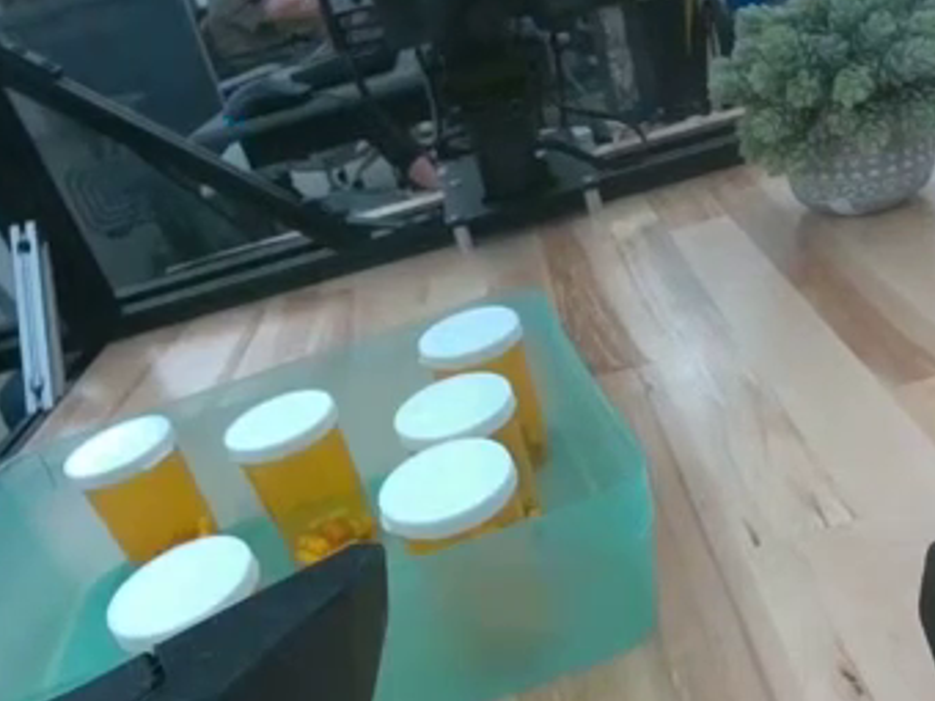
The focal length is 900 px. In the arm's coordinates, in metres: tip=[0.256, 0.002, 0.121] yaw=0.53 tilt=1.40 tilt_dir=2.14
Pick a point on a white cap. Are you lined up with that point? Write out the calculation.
White cap: pixel (199, 578)
Where the gripper would land, going straight down: below the image
Error right in the image ≈ -0.142 m
Error up in the image ≈ 0.120 m
Image right, in the arm's axes = (cos(yaw), sin(yaw)) = (cos(0.53), sin(0.53)) = (0.863, 0.506)
Image up, in the arm's axes = (-sin(yaw), cos(yaw)) = (-0.506, 0.863)
Move = error right * image right + error up * image up = -0.142 * (0.863, 0.506) + 0.120 * (-0.506, 0.863) = (-0.183, 0.032) m
New position = tip + move = (0.256, 0.002) + (-0.183, 0.032) = (0.073, 0.034) m
Distance to move = sqrt((-0.183)^2 + 0.032^2) = 0.186 m
Lined up (within 0.02 m)? 0.186 >= 0.02, so no
